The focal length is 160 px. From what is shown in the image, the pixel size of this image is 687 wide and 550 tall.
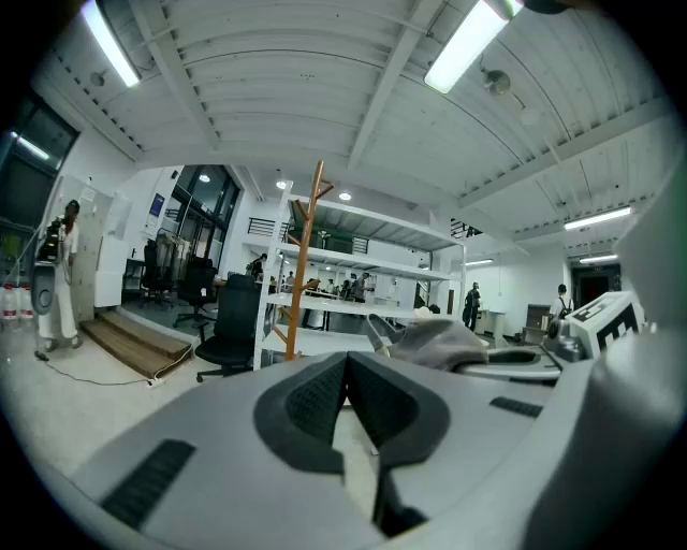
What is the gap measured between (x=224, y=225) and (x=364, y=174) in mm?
5364

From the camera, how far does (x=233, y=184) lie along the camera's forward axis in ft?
15.969

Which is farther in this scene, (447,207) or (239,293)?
(447,207)

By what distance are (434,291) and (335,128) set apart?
233.4 centimetres

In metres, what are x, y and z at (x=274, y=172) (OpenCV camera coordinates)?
(-2.389, -3.549, 4.771)

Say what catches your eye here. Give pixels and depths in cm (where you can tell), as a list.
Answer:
- rack [304, 258]: 59.5 cm
- cap [437, 341]

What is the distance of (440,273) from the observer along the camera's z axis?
4.815ft

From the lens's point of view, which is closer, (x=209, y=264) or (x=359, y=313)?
(x=359, y=313)

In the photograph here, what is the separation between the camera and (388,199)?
502.8 cm

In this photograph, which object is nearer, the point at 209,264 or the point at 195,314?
the point at 195,314

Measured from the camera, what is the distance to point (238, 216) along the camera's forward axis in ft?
17.450

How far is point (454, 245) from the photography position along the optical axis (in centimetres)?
164.1

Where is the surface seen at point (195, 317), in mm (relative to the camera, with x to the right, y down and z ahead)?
(-2126, 610, 1807)

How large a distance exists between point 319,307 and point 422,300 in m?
4.336

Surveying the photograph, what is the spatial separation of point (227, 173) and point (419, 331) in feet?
22.533

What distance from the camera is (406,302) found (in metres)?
4.406

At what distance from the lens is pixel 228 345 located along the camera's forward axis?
1.306 meters

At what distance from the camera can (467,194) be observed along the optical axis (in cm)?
203.4
